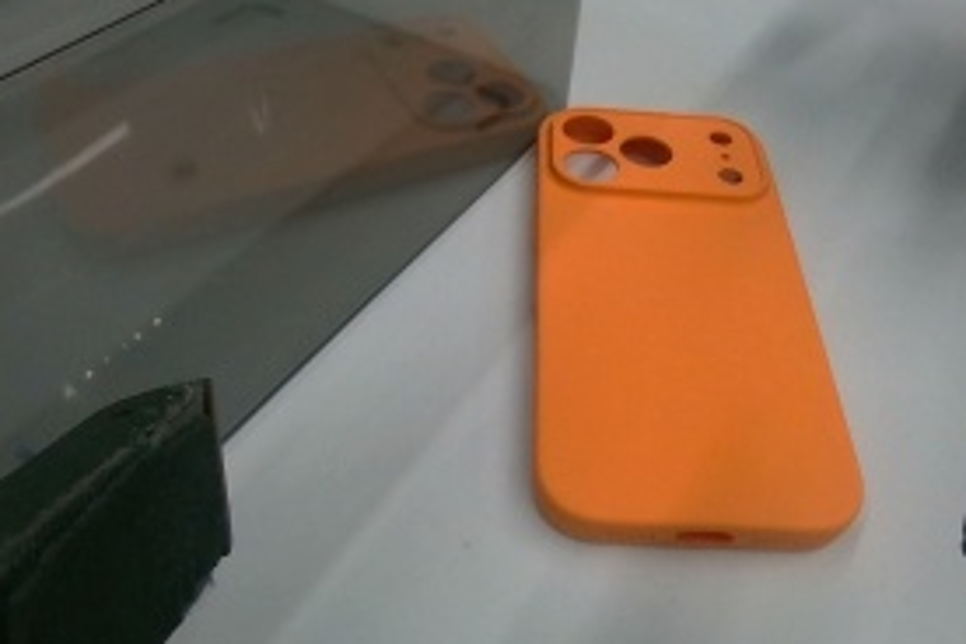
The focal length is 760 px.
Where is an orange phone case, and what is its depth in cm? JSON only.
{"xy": [694, 446], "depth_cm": 17.5}
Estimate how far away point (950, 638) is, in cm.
16.3
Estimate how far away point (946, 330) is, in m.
0.22
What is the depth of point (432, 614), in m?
0.16
